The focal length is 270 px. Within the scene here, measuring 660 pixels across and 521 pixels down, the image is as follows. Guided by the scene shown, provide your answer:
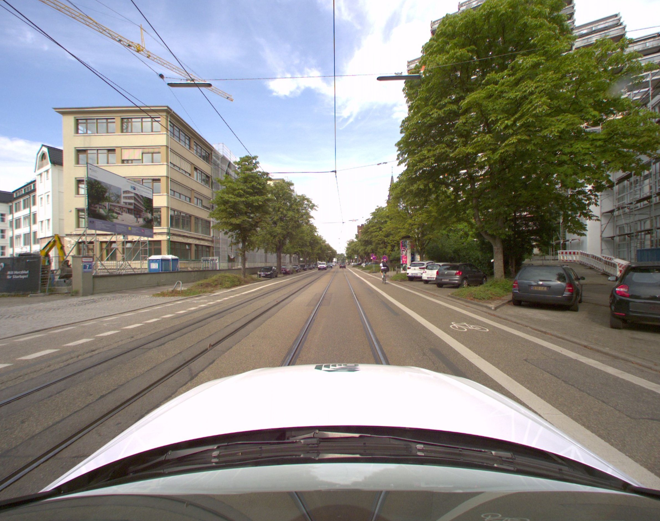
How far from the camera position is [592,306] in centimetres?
906

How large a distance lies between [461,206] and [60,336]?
1926 centimetres

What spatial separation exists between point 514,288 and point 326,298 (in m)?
6.86

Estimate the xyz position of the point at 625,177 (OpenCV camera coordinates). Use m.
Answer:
(21.38, -5.92, 19.22)

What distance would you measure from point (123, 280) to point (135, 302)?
5.37m

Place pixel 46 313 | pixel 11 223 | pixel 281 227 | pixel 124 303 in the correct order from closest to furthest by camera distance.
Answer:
pixel 46 313 → pixel 124 303 → pixel 281 227 → pixel 11 223

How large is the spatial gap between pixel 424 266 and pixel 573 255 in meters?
13.5

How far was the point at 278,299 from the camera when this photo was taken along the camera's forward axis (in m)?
11.4

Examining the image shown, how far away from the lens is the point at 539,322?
6.67 meters

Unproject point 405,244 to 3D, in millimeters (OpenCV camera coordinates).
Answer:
(8197, -1738, 28878)

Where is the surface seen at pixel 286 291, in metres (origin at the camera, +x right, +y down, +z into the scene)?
(-2.30, 1.68, 14.53)

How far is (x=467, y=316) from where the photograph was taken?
756 centimetres

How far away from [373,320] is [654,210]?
22.4 meters

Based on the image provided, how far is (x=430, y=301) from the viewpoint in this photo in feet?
34.7

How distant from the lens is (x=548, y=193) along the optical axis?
14394mm

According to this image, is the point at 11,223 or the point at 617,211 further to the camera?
the point at 11,223

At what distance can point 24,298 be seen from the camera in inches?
504

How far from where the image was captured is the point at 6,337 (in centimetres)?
638

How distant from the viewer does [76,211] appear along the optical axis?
114 feet

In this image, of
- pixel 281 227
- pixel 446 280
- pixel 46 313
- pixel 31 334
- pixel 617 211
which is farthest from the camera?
pixel 281 227

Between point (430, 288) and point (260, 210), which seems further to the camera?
point (260, 210)

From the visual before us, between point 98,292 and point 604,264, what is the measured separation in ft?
102
